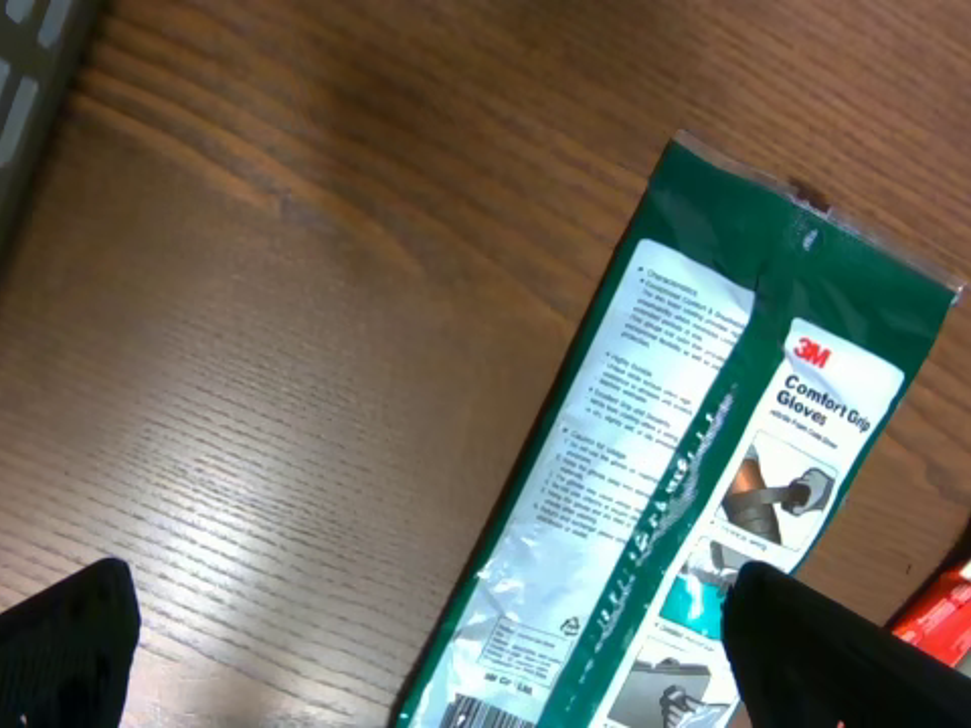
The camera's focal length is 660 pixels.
the packet at column 759, row 326 offset from gripper (L/R):
Right: 13.0 cm
remaining stroke from the fingertips to the packet at column 759, row 326:
16.5 cm
